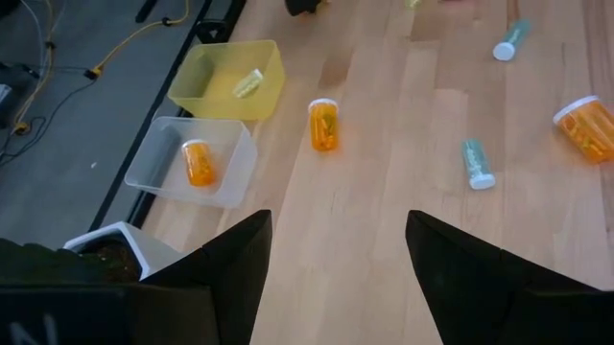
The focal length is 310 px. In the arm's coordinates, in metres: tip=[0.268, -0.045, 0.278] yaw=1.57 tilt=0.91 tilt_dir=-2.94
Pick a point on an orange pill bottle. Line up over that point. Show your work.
Orange pill bottle: at (322, 106)
Where the gripper would land: (382, 318)
Error right in the image ~ -0.052 m
Error up in the image ~ 0.288 m
Image right, in the arm's axes = (cos(yaw), sin(yaw)) = (cos(1.57), sin(1.57)) = (0.001, 1.000)
Image up, in the arm's axes = (-sin(yaw), cos(yaw)) = (-1.000, 0.001)
Move = error right * image right + error up * image up = -0.052 * (0.001, 1.000) + 0.288 * (-1.000, 0.001) = (-0.288, -0.052) m
Target = tip + move = (0.268, -0.045) + (-0.288, -0.052) = (-0.020, -0.097) m
Length of the move = sqrt((-0.288)**2 + (-0.052)**2) = 0.293 m
Lined up to begin with (within 0.02 m)? 0.293 >= 0.02, so no
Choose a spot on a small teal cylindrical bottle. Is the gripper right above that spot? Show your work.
Small teal cylindrical bottle: at (481, 173)
Where the gripper would land: (382, 318)
Error right in the image ~ 0.136 m
Error up in the image ~ 0.152 m
Image right, in the arm's axes = (cos(yaw), sin(yaw)) = (cos(1.57), sin(1.57)) = (0.001, 1.000)
Image up, in the arm's axes = (-sin(yaw), cos(yaw)) = (-1.000, 0.001)
Move = error right * image right + error up * image up = 0.136 * (0.001, 1.000) + 0.152 * (-1.000, 0.001) = (-0.152, 0.136) m
Target = tip + move = (0.268, -0.045) + (-0.152, 0.136) = (0.116, 0.091) m
Length of the move = sqrt((-0.152)**2 + 0.136**2) = 0.204 m
Lined up (within 0.02 m)? 0.204 >= 0.02, so no
